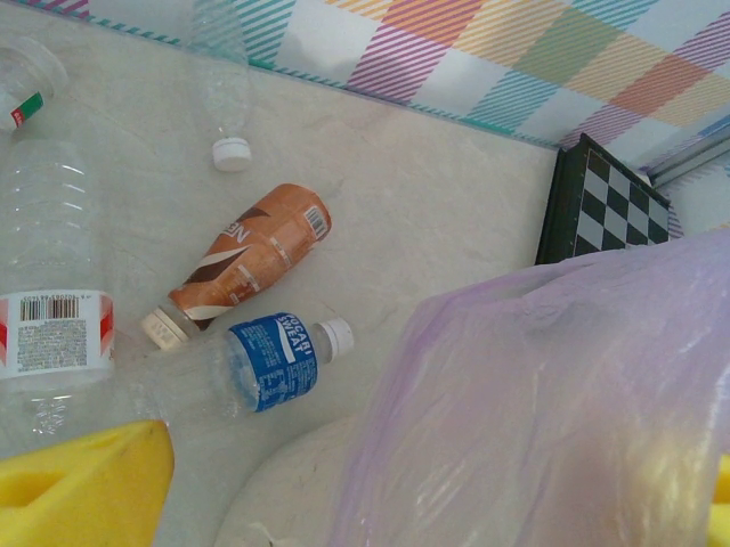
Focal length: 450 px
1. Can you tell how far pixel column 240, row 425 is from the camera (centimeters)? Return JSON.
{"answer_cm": 33.6}
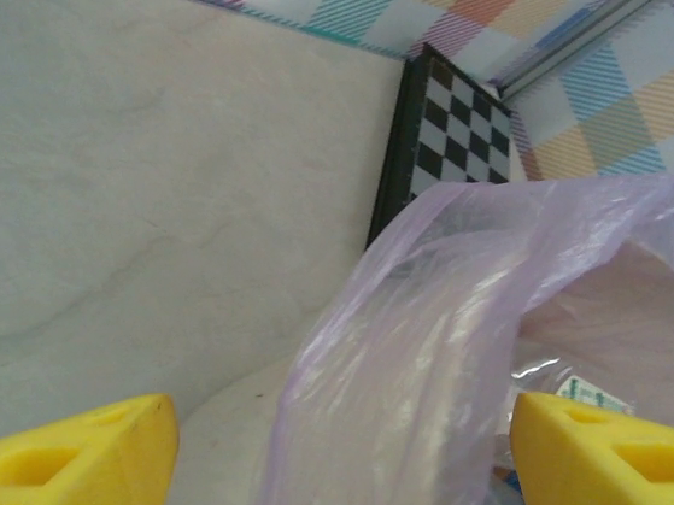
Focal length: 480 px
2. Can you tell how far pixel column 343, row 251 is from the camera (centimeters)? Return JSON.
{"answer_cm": 49.7}
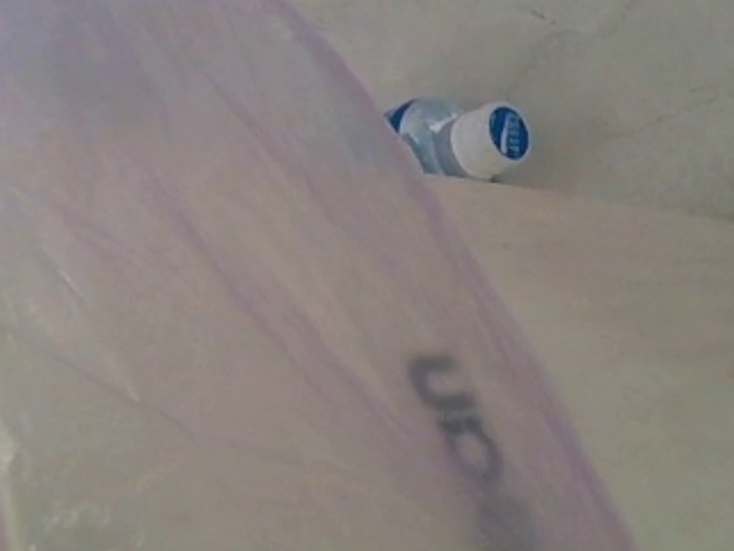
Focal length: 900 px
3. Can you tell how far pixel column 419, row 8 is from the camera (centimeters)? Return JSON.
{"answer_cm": 49.3}
